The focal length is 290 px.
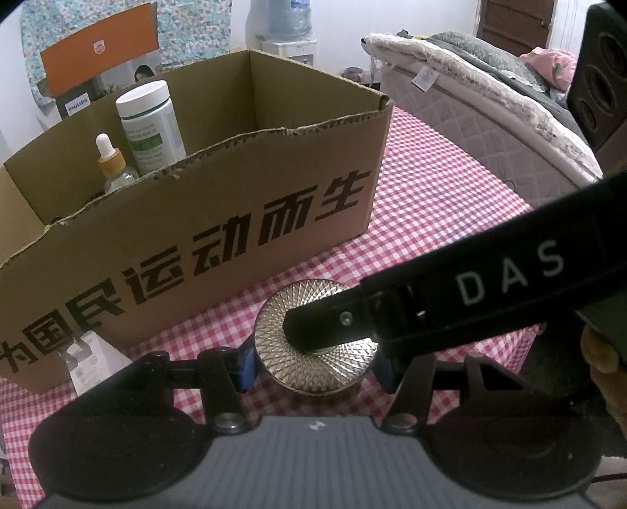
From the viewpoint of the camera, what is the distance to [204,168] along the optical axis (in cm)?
11.2

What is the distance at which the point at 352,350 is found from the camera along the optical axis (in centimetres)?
11.5

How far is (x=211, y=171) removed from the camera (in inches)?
4.50

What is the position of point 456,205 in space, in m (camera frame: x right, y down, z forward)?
(0.116, -0.052, 0.219)

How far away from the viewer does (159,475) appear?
39 millimetres

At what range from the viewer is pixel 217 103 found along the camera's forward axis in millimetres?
279

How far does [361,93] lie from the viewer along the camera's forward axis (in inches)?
5.95

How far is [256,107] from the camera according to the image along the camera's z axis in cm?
29.6

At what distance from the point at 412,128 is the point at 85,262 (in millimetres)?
353

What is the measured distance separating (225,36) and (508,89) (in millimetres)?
1631

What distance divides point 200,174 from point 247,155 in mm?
22

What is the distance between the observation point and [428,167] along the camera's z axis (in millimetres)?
265

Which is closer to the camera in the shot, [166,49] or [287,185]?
[287,185]

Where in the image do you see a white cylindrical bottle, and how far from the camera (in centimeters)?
[151, 121], 20.6 centimeters

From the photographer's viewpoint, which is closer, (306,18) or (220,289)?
(220,289)

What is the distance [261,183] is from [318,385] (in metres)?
0.094

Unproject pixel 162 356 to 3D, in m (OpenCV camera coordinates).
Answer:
(-0.053, 0.030, 0.089)

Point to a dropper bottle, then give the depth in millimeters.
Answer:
(112, 165), 177 millimeters

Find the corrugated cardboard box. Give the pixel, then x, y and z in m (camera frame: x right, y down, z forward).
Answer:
(220, 219), at (-0.047, -0.024, 0.138)
